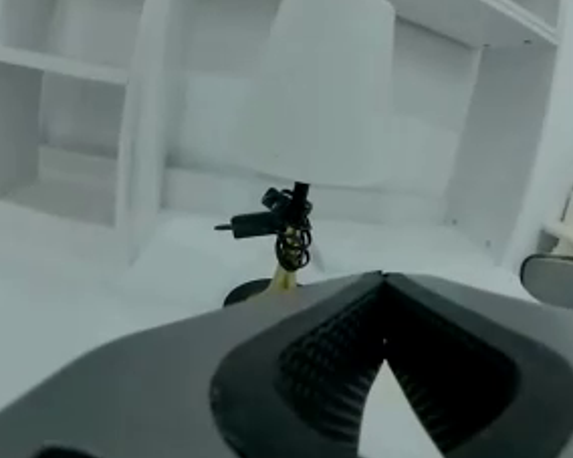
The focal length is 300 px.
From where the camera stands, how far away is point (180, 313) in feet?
1.234

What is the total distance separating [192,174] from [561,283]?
0.552 meters

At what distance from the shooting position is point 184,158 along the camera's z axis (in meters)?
0.554

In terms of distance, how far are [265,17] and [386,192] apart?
432 mm

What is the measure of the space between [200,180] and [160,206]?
86 millimetres

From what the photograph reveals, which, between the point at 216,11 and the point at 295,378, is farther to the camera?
the point at 216,11

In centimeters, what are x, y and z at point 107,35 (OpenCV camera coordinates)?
(-31.7, -28.4, 43.1)

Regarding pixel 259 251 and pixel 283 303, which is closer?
pixel 283 303

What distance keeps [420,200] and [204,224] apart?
1.502ft

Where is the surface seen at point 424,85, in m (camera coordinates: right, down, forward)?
(0.279, -0.288, 0.534)

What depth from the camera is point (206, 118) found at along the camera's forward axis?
0.523 m

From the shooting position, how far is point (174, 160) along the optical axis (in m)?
0.554

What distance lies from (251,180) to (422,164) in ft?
1.206

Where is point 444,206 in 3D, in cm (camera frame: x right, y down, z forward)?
(37.6, -3.6, 68.0)

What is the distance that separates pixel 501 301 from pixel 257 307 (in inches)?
2.81

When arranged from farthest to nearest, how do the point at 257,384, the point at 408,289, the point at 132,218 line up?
1. the point at 132,218
2. the point at 408,289
3. the point at 257,384

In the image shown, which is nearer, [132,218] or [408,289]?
[408,289]

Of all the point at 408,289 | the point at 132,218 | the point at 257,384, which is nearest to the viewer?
the point at 257,384

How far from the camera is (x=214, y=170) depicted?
22.39 inches

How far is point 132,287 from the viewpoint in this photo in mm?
392

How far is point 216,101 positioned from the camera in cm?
51.2

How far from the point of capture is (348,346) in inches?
3.81

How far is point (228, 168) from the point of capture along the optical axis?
1.870 feet
